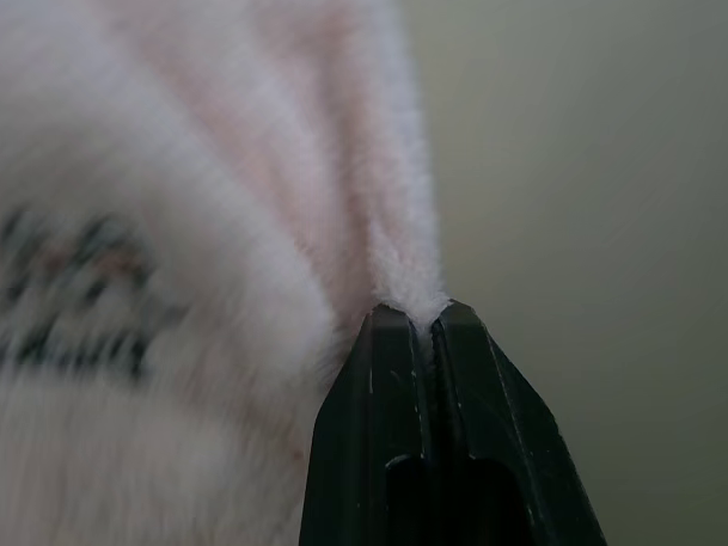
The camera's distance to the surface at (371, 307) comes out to 3.4 inches.
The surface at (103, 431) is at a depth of 3.4 inches.
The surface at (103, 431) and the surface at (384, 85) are 3.2 inches apart.
